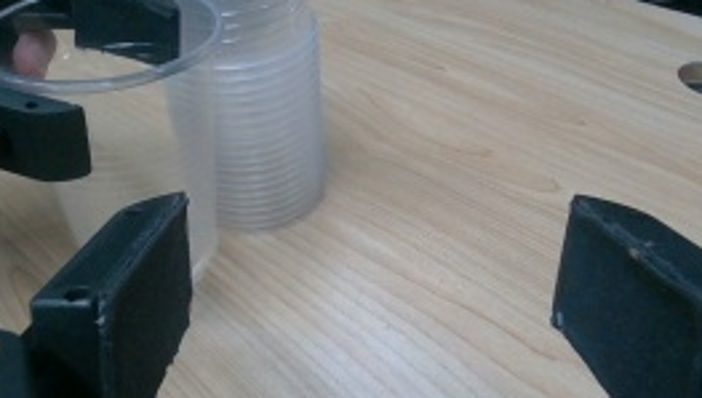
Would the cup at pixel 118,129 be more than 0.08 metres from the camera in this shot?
yes
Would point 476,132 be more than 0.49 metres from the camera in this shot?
no
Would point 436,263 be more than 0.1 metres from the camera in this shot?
yes
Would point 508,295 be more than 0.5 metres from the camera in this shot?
no
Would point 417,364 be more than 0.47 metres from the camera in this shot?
no
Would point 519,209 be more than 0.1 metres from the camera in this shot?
yes
